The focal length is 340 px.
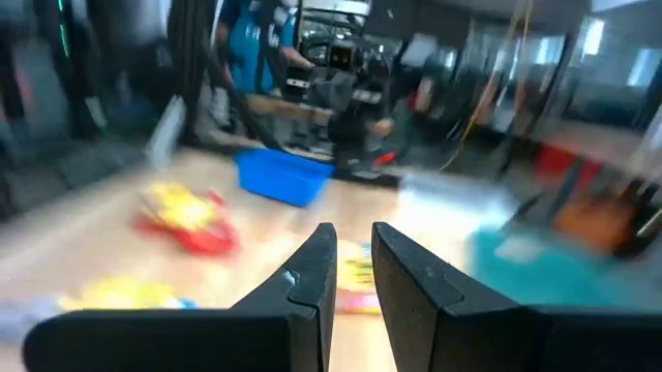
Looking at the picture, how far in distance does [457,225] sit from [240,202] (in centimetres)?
37.6

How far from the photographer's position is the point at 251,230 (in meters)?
0.48

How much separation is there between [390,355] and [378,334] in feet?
0.09

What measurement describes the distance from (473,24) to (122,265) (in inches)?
70.83

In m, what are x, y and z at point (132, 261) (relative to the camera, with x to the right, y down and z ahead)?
(-0.225, 0.089, 0.381)

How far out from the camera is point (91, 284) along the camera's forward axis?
0.34m

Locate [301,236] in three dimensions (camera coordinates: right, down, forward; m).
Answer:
(-0.041, 0.074, 0.483)

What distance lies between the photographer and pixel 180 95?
0.75 metres

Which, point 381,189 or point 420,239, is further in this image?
point 381,189

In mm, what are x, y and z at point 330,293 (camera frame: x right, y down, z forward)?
(0, 23, 70)

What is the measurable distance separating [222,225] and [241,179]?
0.16m

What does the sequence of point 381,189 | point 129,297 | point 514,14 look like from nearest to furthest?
point 129,297
point 381,189
point 514,14

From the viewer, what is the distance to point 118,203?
0.51 metres

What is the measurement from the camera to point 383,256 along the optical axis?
9.4cm

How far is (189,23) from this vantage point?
2.296 ft

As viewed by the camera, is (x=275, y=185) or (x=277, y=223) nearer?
(x=277, y=223)

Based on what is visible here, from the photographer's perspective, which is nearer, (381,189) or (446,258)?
(446,258)

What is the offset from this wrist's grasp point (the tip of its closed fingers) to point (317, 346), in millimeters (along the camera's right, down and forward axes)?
(-13, 7, -57)

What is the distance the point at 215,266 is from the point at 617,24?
2.05 metres

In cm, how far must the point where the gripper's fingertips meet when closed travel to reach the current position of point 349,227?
41.9

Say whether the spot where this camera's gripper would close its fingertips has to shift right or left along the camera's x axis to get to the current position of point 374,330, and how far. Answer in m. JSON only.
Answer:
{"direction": "right", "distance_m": 0.034}

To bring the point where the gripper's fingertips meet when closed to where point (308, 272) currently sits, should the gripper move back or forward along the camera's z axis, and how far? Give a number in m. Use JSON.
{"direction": "back", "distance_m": 0.038}

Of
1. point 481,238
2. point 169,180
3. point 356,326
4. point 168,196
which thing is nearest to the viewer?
point 356,326

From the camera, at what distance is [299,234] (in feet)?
1.60

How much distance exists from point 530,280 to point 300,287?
0.48 meters

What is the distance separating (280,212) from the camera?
54.8 centimetres

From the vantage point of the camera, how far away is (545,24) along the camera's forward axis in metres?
1.61
